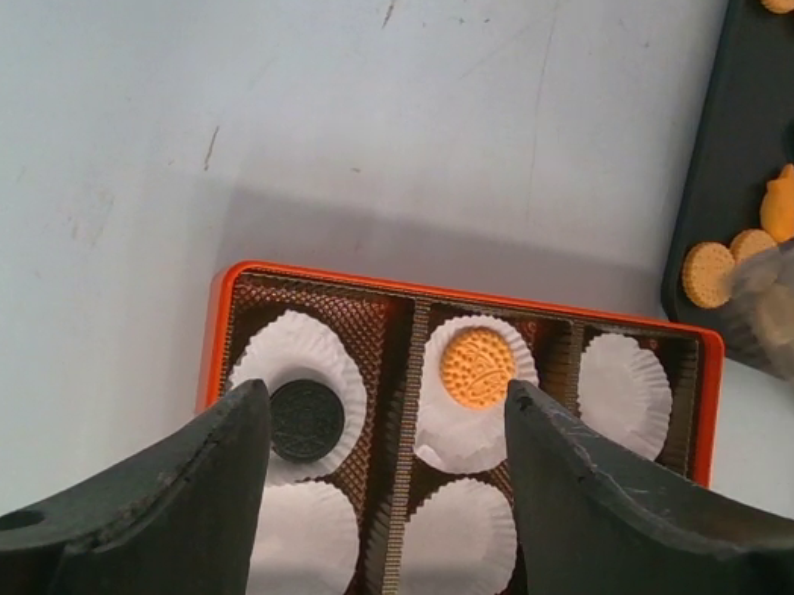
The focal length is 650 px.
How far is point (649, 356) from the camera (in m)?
0.442
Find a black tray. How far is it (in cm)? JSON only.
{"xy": [770, 87], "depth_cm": 51.6}
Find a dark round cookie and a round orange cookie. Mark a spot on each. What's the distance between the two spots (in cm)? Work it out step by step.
Dark round cookie: at (306, 411), depth: about 36.3 cm
Round orange cookie: at (476, 370), depth: about 40.1 cm
Gap in the image plane: about 10.1 cm
Depth gap = 40.1 - 36.3 = 3.8 cm
Total distance = sqrt(gap in the image plane^2 + depth gap^2) = sqrt(10.1^2 + 3.8^2) = 10.8 cm
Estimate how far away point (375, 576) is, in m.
0.360
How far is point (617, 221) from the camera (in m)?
0.460
